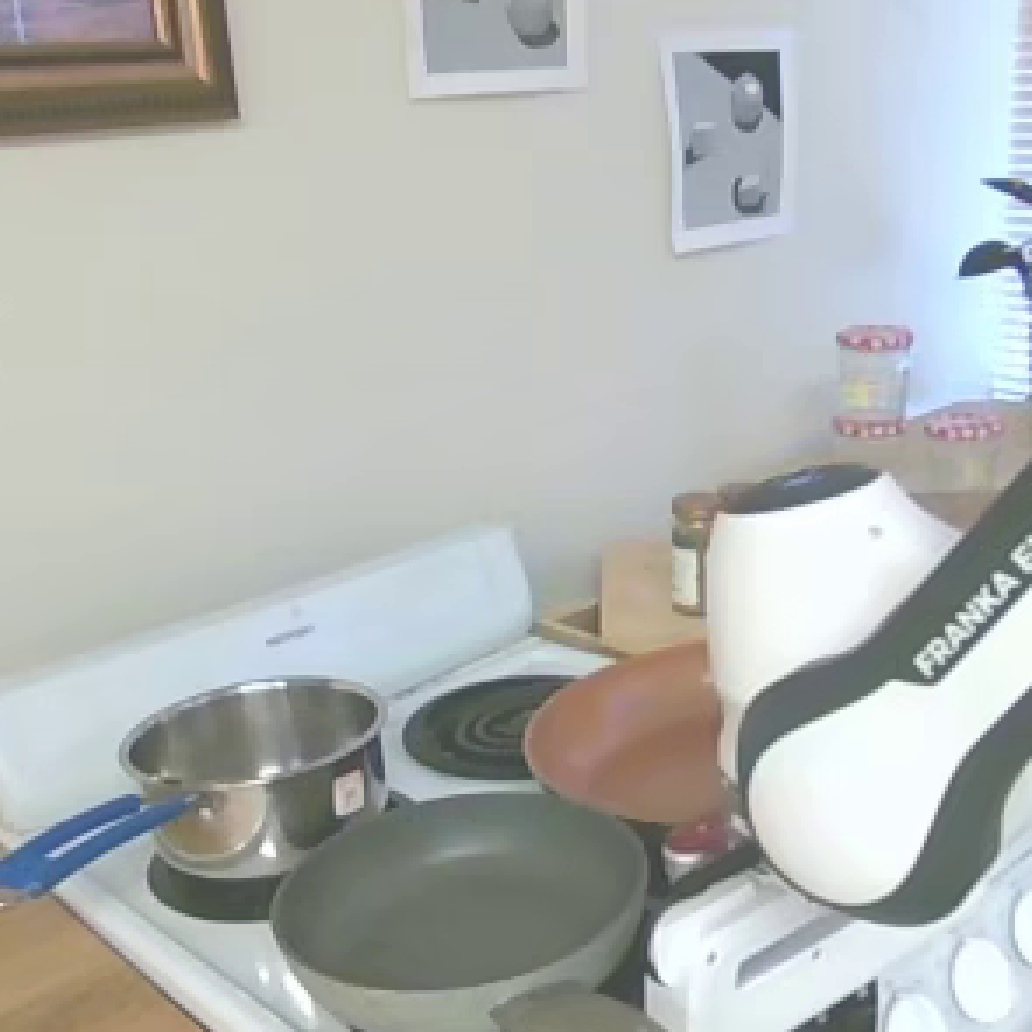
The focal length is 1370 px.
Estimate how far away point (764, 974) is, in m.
0.617
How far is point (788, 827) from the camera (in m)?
0.471
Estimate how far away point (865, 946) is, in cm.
65.2
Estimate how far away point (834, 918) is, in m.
0.638
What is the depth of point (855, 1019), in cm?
67.4
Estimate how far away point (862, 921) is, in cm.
64.6
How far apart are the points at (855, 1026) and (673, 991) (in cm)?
12.8
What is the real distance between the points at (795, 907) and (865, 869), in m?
0.165
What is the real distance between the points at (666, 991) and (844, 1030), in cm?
12.1
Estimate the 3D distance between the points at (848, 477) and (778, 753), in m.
0.143
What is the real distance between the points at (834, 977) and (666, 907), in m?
0.106
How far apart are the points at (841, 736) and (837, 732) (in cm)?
0.2
